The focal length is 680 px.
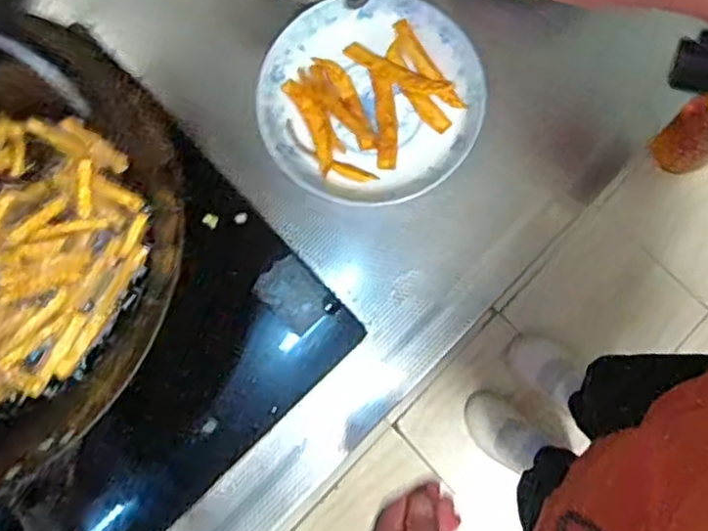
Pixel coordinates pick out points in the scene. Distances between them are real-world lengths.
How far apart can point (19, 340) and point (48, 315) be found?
2.5 centimetres

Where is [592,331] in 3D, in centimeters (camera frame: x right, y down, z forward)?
(47.9, 13.2, 134.1)

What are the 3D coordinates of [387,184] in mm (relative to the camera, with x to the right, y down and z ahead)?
(32, -73, 601)

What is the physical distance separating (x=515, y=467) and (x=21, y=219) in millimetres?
1025

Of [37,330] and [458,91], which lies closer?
[37,330]

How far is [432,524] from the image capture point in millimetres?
458

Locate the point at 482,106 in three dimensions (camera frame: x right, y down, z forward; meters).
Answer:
(0.116, -0.143, 0.589)

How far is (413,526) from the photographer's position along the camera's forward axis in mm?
448

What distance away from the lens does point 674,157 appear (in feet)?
4.22

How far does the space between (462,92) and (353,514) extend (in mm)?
1006

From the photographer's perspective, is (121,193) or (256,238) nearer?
(121,193)

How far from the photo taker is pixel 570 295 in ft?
4.41

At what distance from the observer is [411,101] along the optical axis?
606 mm

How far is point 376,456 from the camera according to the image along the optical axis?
134.9 cm

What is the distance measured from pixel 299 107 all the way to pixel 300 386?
0.25m

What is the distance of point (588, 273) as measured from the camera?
1.31 meters

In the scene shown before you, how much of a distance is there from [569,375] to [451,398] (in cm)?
23.4

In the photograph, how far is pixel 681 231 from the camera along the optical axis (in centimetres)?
129.9

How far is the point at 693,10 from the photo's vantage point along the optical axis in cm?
38.7

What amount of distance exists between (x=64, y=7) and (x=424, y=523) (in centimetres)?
58.4
